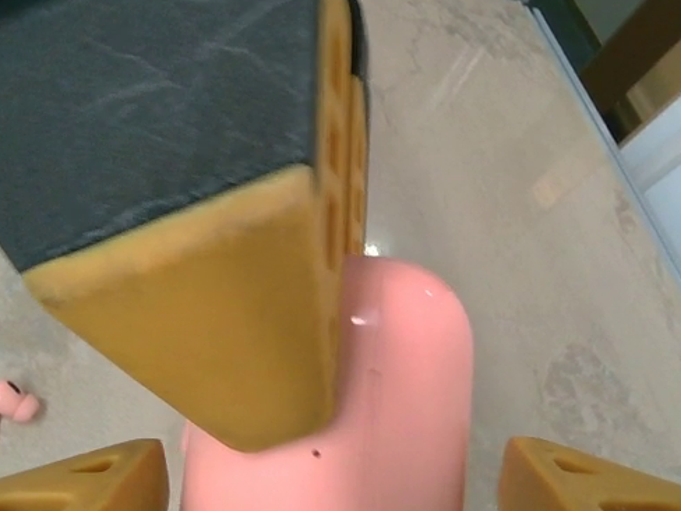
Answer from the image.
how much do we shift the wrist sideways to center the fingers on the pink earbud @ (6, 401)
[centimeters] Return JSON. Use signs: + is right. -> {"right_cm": -15.4}
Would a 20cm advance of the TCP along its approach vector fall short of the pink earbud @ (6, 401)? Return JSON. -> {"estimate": false}
